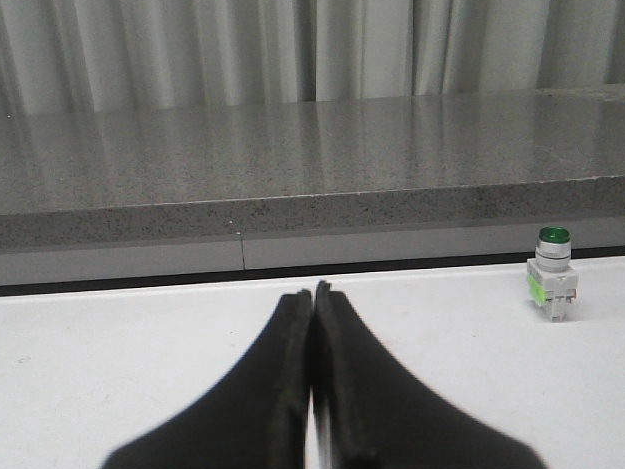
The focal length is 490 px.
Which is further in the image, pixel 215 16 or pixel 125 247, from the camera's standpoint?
pixel 215 16

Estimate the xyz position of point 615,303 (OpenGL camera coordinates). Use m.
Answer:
(0.287, -0.065, -0.473)

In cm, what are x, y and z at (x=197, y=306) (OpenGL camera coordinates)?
(-11.6, -7.3, -50.1)

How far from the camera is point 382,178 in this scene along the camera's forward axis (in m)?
0.547

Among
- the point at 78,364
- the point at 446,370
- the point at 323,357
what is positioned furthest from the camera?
the point at 78,364

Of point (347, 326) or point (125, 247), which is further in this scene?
point (125, 247)

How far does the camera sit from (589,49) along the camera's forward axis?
116.4cm

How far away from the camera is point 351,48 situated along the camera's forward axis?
1.112 meters

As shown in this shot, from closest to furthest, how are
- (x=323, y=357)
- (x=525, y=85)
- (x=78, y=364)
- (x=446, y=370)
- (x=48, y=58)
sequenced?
(x=323, y=357) < (x=446, y=370) < (x=78, y=364) < (x=48, y=58) < (x=525, y=85)

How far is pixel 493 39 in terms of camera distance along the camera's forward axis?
1.144 m

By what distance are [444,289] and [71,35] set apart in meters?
0.954

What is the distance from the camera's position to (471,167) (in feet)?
1.882

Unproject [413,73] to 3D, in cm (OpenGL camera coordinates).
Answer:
(23.4, 37.3, -112.3)

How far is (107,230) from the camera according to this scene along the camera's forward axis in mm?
512

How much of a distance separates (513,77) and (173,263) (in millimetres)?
994

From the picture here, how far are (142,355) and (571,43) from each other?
1.214 meters

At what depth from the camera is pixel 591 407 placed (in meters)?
0.355

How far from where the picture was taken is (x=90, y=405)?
38.0cm

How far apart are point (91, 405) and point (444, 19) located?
101.7 centimetres

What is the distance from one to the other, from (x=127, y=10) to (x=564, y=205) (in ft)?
3.089

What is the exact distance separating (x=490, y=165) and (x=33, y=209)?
0.504 meters

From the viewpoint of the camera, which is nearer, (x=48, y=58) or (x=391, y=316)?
(x=391, y=316)

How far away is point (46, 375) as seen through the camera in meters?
0.416
